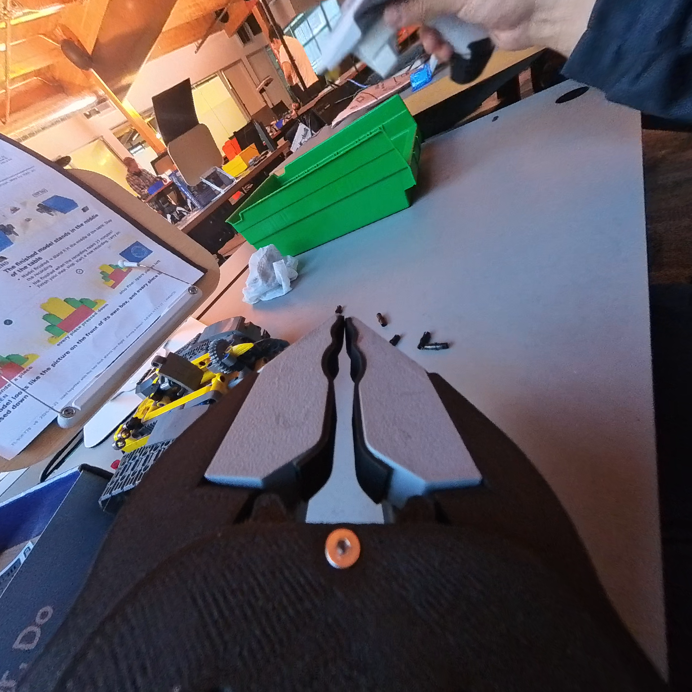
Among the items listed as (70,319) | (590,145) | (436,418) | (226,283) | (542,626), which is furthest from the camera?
(226,283)

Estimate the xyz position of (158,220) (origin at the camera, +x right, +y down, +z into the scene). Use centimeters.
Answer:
(-27.2, -18.3, 42.1)

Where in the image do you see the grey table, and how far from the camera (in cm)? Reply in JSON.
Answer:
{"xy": [524, 262], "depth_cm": 23.1}

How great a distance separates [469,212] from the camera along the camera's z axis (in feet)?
1.053

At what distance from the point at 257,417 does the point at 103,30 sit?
7.219 meters

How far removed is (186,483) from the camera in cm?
6.4

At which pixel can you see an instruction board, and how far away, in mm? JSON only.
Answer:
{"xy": [75, 299], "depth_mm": 343}

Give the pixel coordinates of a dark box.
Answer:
(34, 543)

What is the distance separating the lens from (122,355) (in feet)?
1.080

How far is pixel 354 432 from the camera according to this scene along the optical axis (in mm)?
84

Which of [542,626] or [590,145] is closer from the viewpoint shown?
[542,626]

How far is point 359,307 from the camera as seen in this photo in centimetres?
30.5

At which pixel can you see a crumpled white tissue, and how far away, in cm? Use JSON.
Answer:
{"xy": [271, 275], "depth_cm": 43.1}

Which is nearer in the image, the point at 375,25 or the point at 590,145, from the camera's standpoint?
the point at 375,25

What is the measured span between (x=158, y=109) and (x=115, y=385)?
181.2 centimetres

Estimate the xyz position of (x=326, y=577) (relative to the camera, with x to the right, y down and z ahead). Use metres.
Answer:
(-0.003, 0.037, 0.046)

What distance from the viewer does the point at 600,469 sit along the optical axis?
0.415 feet

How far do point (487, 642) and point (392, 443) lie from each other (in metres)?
0.037

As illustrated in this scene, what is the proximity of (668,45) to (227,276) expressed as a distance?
65.9 centimetres

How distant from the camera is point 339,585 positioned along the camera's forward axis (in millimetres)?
45

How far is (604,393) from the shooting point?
145 millimetres
